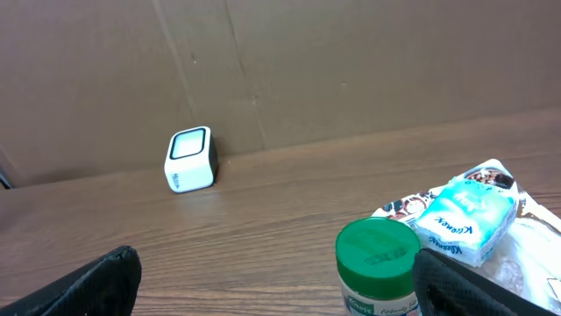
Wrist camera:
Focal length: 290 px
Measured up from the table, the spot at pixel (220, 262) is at 0.0 inches.
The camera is 9.9 inches above the table.
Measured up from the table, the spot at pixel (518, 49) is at 4.5 inches.
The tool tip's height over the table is 7.2 inches.
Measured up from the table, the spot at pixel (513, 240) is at 1.8 inches.
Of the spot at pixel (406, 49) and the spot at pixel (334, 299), the spot at pixel (334, 299) is lower.
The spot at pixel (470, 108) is 0.8 inches above the table.
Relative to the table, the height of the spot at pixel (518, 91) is 1.6 inches.
